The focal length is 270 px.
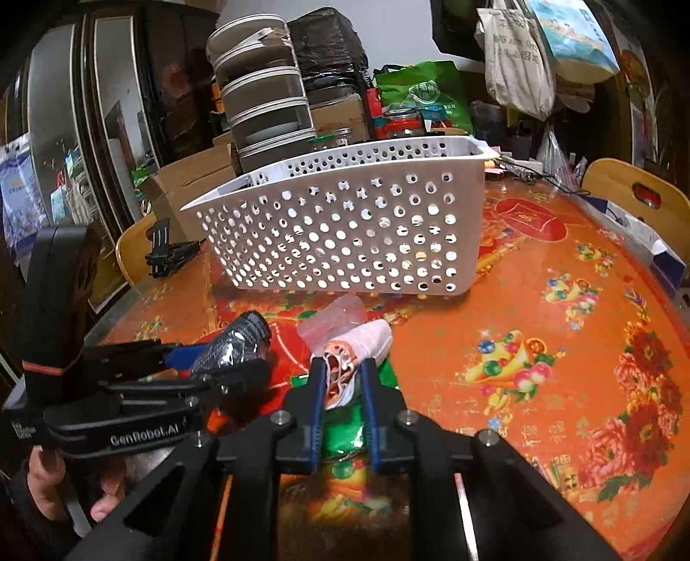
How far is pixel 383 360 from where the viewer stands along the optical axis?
0.499ft

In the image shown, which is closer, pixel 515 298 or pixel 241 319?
pixel 241 319

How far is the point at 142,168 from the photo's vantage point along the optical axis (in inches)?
55.85

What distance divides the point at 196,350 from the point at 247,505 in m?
0.159

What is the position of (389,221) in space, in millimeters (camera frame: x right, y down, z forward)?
(33, -53, 180)

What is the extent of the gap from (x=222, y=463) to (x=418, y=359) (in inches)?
5.97

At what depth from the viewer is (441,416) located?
5.63 inches

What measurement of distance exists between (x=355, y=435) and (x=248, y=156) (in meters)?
0.737

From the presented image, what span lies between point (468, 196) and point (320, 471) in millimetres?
196

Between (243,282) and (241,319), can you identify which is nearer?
(241,319)

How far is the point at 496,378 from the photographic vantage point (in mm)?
152

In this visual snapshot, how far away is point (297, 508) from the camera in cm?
11.4

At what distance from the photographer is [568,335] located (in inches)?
6.12

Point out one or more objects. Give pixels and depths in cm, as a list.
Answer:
- basket (345,241): 20.2 cm
- dark roll (242,340): 16.4 cm
- pink roll (367,340): 13.4 cm
- red floral cover (538,302): 19.2 cm

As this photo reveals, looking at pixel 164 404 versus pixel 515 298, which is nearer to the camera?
pixel 164 404

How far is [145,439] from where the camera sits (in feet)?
0.254

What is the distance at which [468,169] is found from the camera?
138 mm

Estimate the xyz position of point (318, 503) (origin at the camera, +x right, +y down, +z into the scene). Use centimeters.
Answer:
(-1.4, 11.6, 11.5)
